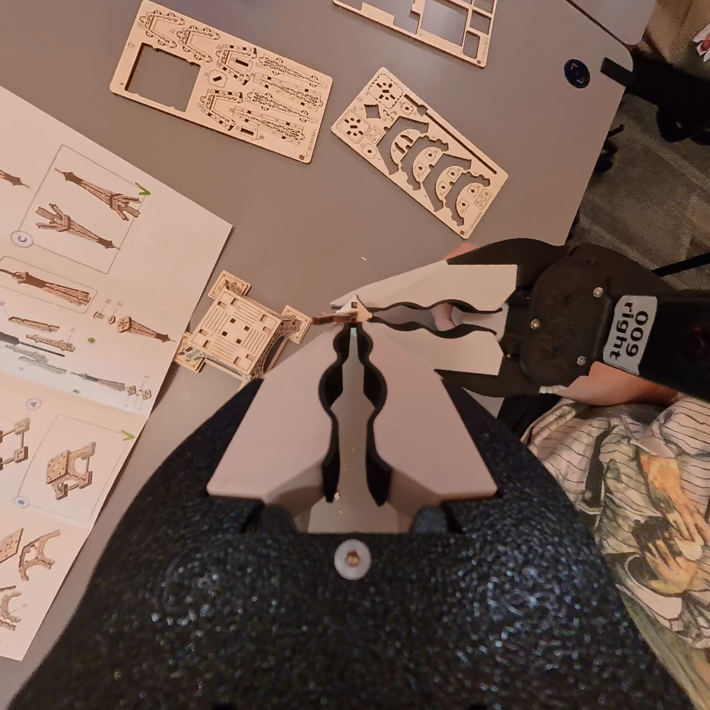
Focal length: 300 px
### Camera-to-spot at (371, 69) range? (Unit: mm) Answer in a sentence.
The spot at (371, 69) has a depth from the camera of 291 millimetres.

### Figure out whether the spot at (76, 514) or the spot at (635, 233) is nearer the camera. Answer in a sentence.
Of the spot at (635, 233) and the spot at (76, 514), the lower depth value goes to the spot at (76, 514).

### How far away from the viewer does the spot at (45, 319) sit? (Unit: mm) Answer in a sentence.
The spot at (45, 319) sits 195 millimetres from the camera.

